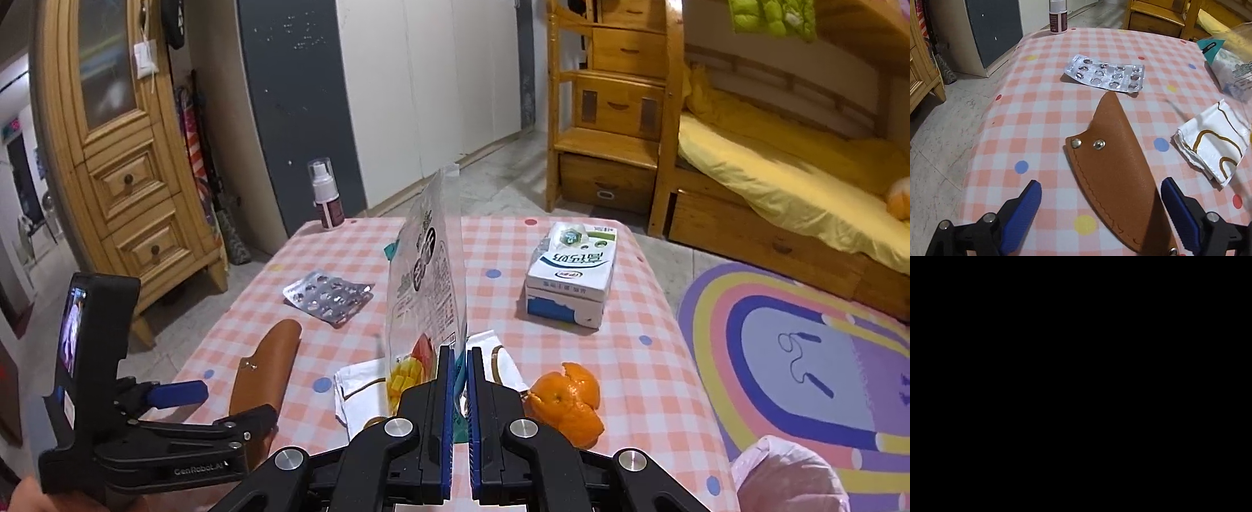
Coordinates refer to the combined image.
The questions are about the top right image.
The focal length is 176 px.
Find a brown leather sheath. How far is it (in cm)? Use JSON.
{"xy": [1118, 172], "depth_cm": 12.0}
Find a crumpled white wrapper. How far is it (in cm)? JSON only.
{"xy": [1212, 141], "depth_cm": 15.0}
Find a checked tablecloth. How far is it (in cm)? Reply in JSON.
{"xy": [1033, 121], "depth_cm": 15.6}
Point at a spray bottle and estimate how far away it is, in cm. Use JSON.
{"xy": [1058, 11], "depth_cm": 24.0}
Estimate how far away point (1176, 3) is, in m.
1.041
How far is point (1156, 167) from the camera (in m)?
0.139
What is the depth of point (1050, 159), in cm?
13.5
